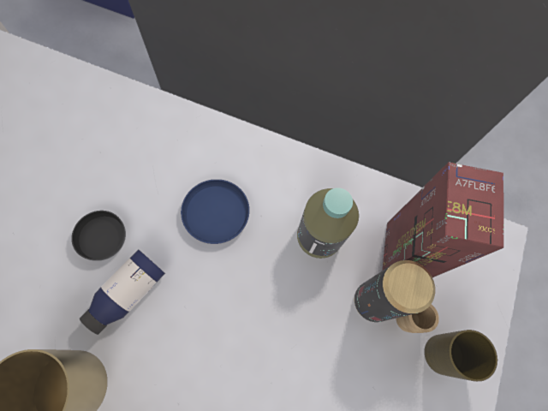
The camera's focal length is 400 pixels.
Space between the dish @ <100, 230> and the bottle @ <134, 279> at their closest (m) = 0.024
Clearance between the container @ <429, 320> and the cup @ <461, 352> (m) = 0.015
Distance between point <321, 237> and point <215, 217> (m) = 0.168
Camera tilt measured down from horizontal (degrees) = 70
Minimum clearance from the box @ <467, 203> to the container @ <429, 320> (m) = 0.033
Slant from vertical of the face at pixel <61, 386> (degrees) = 90
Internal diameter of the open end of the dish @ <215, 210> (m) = 0.090
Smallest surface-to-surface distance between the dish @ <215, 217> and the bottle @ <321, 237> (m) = 0.068
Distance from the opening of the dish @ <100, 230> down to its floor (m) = 0.013
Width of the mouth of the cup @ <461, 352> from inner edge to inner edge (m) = 0.049
